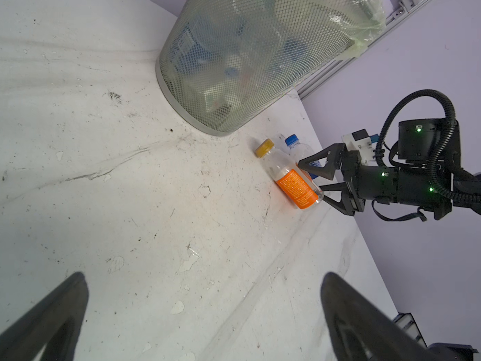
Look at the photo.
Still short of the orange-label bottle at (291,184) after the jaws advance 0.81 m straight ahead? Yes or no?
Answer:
No
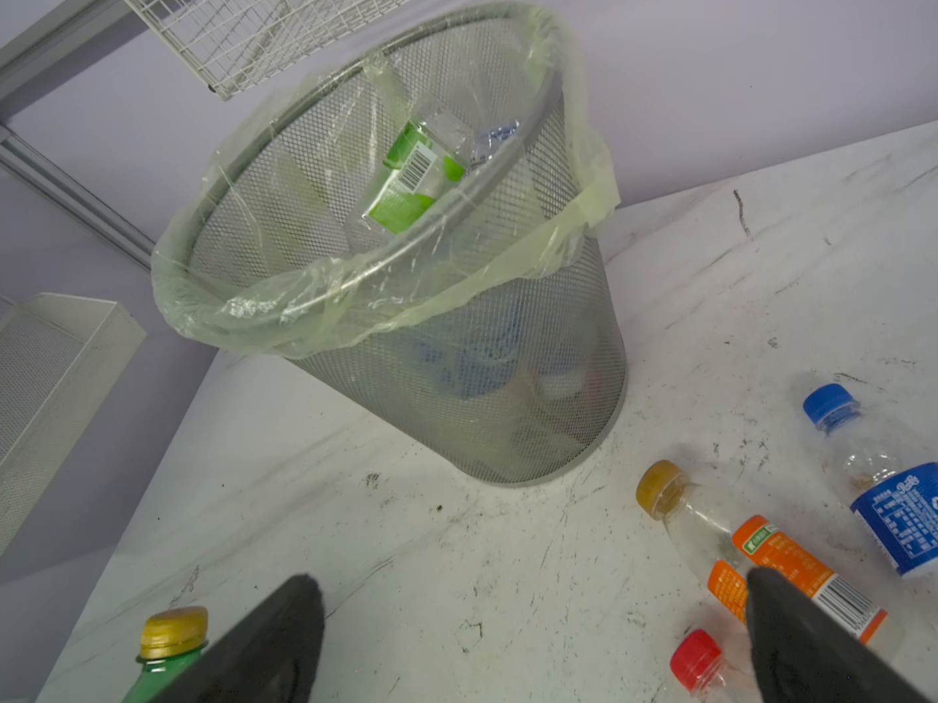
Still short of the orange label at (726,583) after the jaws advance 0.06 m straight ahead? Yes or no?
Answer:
Yes
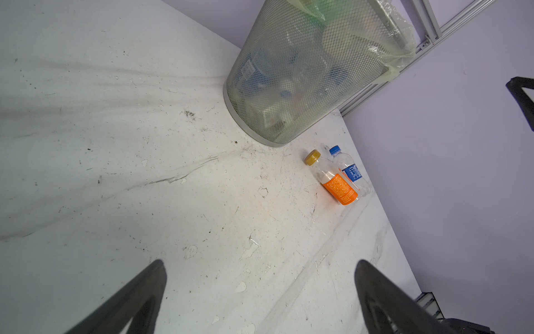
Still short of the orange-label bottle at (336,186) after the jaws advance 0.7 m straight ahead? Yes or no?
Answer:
No
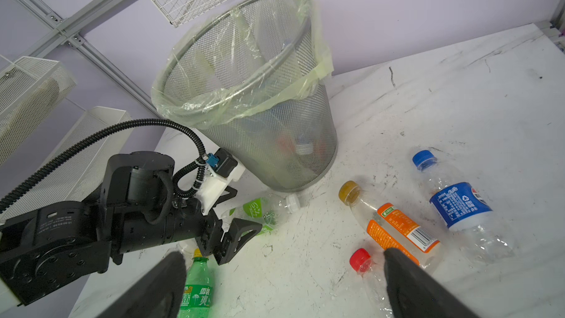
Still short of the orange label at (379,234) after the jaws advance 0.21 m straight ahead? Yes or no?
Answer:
No
